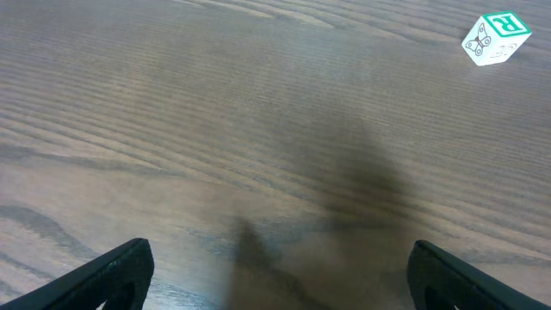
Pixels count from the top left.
Prompt: Is the gripper currently to the right of the block, so that it must move left?
Response: nope

Prompt: What's the approach distance from the fingertips to the block? Use a full sentence.
Response: The approach depth from the fingertips to the block is about 6.8 inches.

Prompt: Point the gripper at the block: going by the camera picture, up or down? Use a full sentence.
Response: To be aimed dead at the block, I should move in my camera view up.

